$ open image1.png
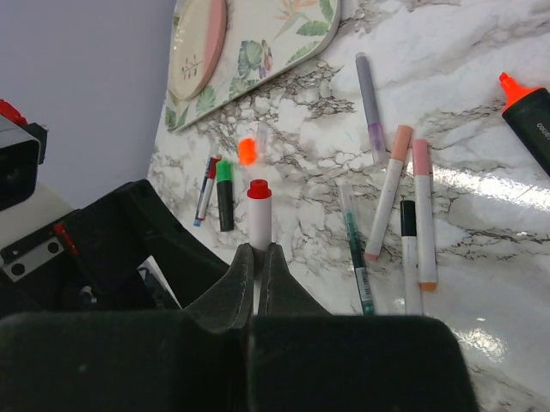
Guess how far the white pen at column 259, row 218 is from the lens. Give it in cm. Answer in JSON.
{"estimate_cm": 13.3}
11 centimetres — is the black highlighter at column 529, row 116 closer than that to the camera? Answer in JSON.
{"estimate": false}
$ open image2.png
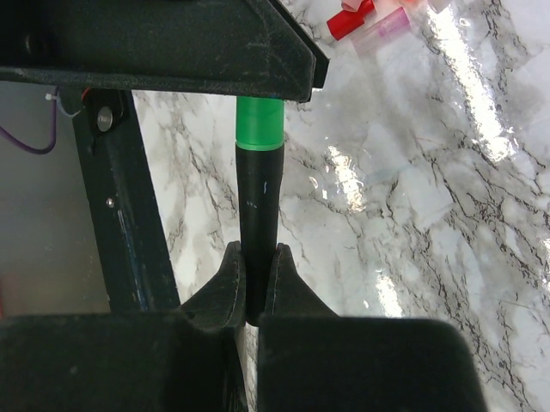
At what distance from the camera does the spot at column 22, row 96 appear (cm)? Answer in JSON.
{"estimate_cm": 52.3}
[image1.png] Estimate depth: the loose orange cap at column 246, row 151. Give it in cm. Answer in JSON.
{"estimate_cm": 46.4}
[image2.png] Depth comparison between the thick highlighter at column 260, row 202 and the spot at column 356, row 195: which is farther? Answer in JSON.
{"estimate": "spot at column 356, row 195"}
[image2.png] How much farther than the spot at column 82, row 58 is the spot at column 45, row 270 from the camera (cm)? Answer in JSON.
{"estimate_cm": 40.8}
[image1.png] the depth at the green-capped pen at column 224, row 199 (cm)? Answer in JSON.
{"estimate_cm": 49.0}
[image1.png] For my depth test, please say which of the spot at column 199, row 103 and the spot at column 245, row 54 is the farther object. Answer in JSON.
{"estimate": "spot at column 199, row 103"}
